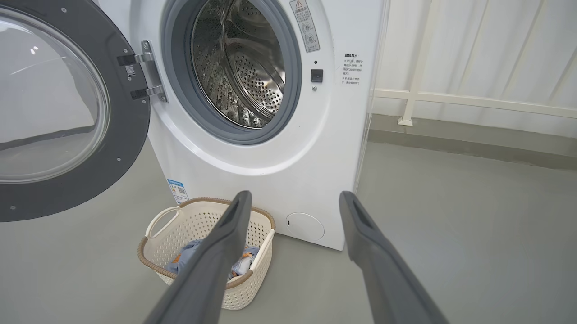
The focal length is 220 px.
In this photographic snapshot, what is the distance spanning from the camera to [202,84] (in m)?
0.597

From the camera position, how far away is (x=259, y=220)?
57.5cm

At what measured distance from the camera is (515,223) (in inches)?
25.52

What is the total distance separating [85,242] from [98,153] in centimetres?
39.6

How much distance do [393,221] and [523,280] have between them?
0.316 m

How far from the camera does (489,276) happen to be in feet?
1.700

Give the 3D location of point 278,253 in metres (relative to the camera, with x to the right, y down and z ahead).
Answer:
(-0.021, 0.250, 0.606)

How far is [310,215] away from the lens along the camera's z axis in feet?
1.803

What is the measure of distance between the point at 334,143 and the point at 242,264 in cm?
30.7

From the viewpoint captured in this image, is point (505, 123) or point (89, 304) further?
point (505, 123)

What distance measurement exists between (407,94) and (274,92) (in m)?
0.686

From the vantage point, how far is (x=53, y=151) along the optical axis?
402 mm

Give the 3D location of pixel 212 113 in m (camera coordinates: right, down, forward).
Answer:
(-0.189, -0.121, 0.580)

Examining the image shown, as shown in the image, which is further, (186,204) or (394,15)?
(394,15)

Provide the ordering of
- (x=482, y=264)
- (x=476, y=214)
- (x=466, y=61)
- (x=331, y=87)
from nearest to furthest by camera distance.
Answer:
1. (x=331, y=87)
2. (x=482, y=264)
3. (x=476, y=214)
4. (x=466, y=61)

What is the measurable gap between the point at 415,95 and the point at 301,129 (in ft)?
2.849

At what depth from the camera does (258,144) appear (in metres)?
0.525

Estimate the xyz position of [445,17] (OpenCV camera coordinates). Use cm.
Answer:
(66.9, -60.2, 91.6)

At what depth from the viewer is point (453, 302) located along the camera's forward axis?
477 mm

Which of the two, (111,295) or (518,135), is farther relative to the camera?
(518,135)

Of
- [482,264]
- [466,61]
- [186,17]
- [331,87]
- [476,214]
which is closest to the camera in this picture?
[331,87]

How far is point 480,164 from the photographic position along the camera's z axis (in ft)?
3.061

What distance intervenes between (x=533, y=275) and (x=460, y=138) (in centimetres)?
65.8
